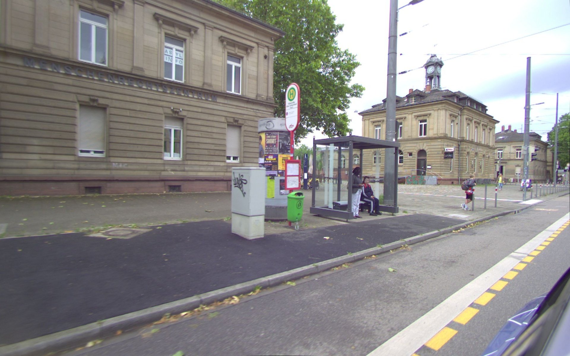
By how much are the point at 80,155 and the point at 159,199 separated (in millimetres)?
4122

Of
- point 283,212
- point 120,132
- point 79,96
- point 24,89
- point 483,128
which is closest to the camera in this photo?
point 283,212

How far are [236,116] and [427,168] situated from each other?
98.5ft

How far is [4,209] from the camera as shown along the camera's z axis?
27.6ft

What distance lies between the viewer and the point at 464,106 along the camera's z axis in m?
39.1

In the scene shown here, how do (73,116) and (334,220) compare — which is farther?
(73,116)

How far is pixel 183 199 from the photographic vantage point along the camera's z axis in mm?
12324

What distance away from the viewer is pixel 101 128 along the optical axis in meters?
13.0

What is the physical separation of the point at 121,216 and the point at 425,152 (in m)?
38.4

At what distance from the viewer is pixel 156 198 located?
483 inches

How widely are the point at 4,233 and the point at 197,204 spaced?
5.58 m

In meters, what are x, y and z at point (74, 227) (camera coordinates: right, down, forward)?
(-4.66, 1.15, 6.63)

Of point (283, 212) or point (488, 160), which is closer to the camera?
point (283, 212)

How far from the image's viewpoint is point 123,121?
1323 centimetres

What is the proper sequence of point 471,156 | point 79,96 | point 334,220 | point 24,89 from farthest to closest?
point 471,156 → point 79,96 → point 24,89 → point 334,220

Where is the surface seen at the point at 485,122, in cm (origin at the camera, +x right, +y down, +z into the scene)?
(3050, -743, 4394)

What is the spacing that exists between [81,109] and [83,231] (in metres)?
8.44

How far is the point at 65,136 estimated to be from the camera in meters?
11.9

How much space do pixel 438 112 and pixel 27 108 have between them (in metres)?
39.4

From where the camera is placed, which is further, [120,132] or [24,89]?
[120,132]

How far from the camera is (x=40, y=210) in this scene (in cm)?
843

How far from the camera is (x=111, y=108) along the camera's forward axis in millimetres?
12940

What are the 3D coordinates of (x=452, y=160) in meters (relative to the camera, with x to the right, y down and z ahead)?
(22.62, -1.80, 38.82)
